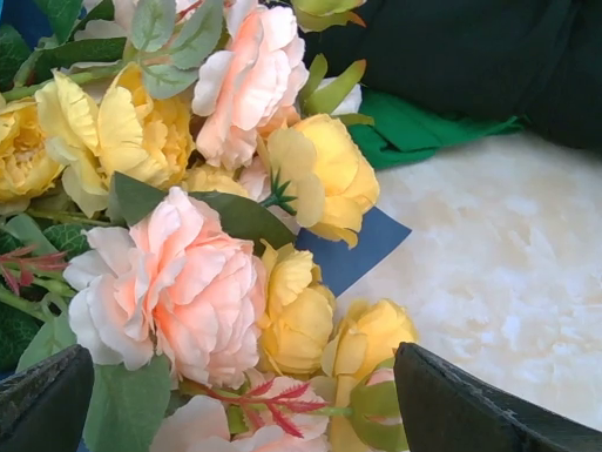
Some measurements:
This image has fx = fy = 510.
- How should I move, left or right, to get my gripper in line with the flowers at 169,282?
- left
